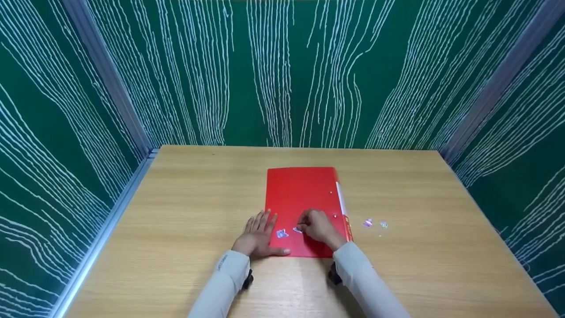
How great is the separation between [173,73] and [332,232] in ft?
2.161

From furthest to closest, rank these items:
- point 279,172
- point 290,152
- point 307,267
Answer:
point 290,152 → point 279,172 → point 307,267

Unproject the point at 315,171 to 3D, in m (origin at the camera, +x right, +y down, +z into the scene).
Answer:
(0.153, 0.036, 0.812)

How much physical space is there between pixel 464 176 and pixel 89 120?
1267 mm

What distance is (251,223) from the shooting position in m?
0.675

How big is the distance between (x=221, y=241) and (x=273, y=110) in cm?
45.5

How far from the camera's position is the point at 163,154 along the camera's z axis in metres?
0.890

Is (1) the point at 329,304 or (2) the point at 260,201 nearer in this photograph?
(1) the point at 329,304

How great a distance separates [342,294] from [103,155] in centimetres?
79.1

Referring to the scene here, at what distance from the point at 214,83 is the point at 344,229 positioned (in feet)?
1.947

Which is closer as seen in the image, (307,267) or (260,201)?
(307,267)

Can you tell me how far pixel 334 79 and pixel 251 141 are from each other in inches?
14.99

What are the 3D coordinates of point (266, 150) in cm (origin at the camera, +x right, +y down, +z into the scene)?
(-2.1, -4.0, 91.5)

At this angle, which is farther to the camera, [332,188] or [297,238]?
[332,188]

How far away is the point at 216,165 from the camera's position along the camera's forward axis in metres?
0.851

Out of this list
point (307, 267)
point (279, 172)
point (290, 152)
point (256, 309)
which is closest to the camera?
point (256, 309)

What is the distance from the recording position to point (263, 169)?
844 mm

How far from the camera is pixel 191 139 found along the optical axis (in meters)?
0.920

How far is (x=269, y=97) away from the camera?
0.772 meters

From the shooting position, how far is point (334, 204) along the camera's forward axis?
711 mm

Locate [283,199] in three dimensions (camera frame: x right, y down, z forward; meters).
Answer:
(0.038, 0.121, 0.743)

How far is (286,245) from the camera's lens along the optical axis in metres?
0.632

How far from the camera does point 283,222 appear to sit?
682 mm
